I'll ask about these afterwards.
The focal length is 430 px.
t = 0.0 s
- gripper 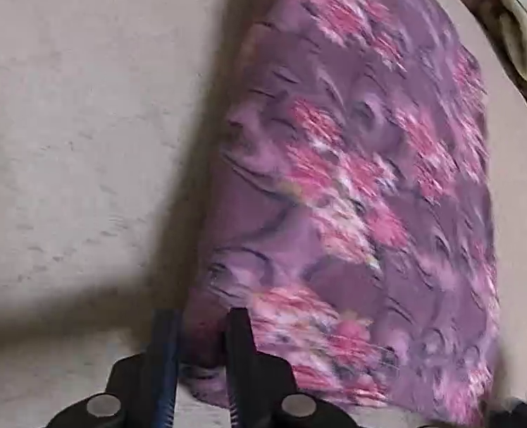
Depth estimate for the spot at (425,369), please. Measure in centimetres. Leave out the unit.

18.6

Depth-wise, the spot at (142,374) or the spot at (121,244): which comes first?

spot at (142,374)

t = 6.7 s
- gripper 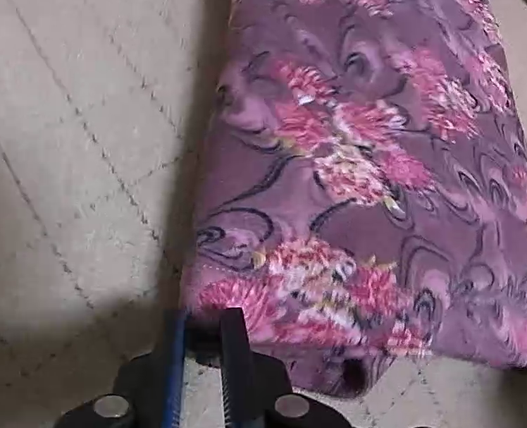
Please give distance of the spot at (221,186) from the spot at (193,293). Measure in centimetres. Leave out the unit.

3.6

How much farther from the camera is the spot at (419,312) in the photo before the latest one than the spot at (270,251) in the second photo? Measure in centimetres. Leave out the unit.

5.5

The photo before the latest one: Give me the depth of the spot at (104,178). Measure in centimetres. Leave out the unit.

14.8

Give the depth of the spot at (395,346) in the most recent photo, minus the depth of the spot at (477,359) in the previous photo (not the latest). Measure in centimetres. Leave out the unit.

-9.2

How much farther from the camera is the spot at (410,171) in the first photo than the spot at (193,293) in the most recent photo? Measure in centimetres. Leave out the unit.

8.5

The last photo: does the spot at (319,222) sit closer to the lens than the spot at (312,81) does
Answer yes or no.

Yes

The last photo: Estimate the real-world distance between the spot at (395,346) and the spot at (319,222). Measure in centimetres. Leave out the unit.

5.0

